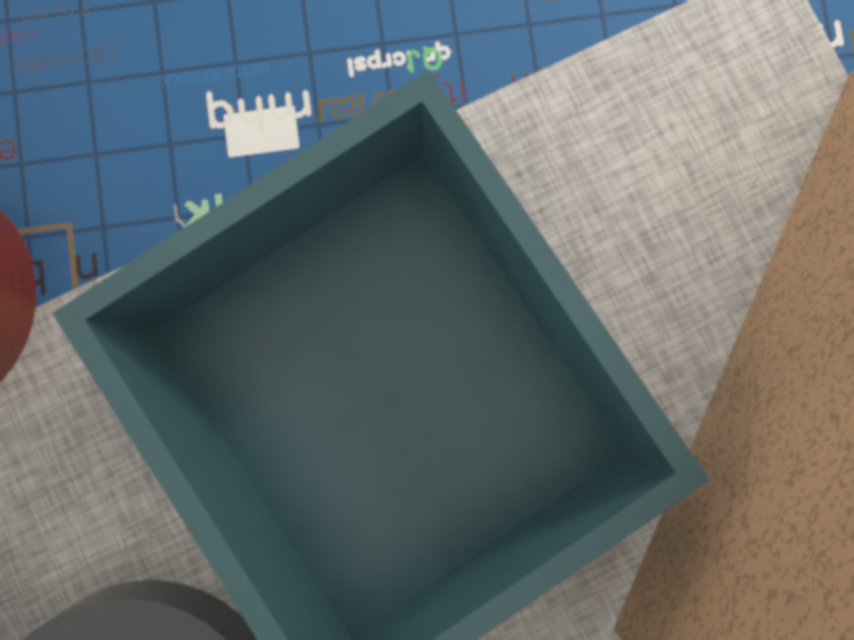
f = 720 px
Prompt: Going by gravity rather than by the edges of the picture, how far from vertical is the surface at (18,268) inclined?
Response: roughly 0°

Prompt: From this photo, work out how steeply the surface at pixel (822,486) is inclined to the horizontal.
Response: roughly 90°

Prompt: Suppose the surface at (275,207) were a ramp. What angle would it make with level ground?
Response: roughly 90°

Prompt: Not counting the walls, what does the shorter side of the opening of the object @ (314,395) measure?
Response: roughly 0.128 m

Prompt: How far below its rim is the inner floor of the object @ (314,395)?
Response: roughly 0.058 m

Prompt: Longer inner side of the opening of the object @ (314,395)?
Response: roughly 0.143 m

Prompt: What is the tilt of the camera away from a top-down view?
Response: roughly 4°

